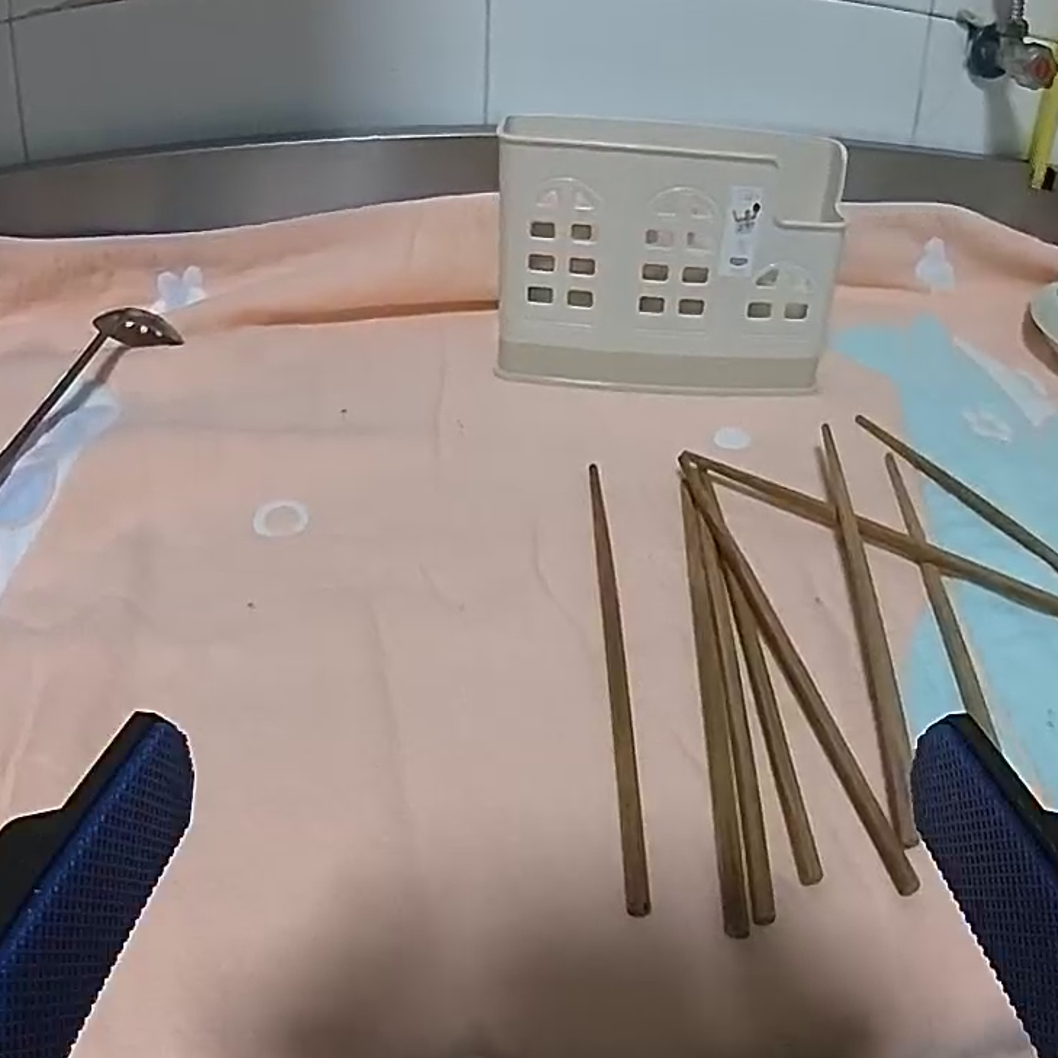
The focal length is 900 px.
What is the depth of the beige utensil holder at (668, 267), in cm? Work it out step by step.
Actual size ≈ 19.0 cm
Opposite edges: (498, 246), (837, 267)
Apparent size = √((837 − 498)² + (267 − 246)²) = 340 px
Distance from the camera = focal length × actual size / apparent size = 900 × 19.0 / 340 = 50.3 cm
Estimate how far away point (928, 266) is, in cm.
64.8
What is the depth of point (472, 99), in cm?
56.8
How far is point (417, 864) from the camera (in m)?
0.257
